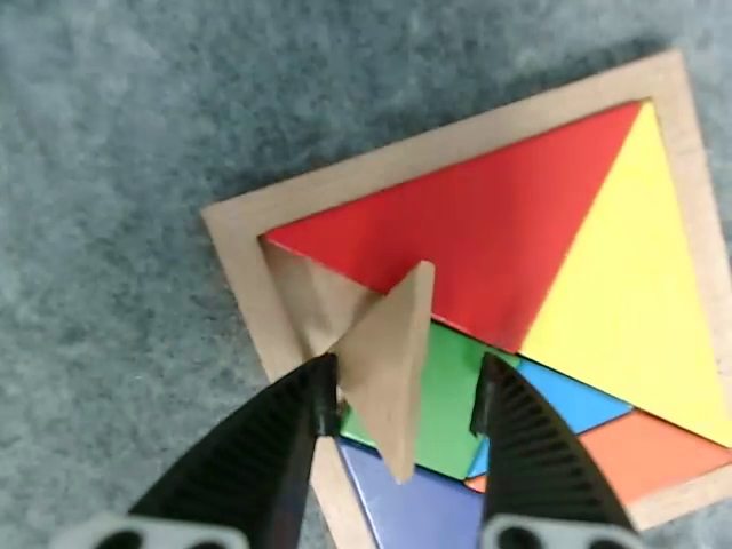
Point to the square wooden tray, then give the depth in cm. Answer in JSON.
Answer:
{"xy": [235, 280], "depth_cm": 12.4}

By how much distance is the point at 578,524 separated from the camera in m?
0.08

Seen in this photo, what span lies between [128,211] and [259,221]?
0.03 metres

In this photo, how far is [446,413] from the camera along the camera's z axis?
132 mm

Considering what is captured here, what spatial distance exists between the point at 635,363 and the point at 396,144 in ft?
0.27

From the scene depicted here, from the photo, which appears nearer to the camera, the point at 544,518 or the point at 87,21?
the point at 544,518

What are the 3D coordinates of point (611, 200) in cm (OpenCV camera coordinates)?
(5.7, -1.8, 12.7)

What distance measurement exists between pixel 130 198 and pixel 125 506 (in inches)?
3.19

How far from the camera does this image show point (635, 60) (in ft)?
0.44

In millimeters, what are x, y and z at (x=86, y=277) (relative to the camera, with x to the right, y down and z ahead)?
(-72, 1, 128)

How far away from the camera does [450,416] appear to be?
13.2cm

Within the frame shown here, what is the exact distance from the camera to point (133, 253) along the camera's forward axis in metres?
0.13

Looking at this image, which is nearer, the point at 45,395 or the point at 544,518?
the point at 544,518

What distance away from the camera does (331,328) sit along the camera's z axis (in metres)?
0.13

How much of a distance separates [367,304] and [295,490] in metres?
0.05

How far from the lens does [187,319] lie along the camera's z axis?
13.2 cm

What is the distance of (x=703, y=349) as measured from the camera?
13.6cm
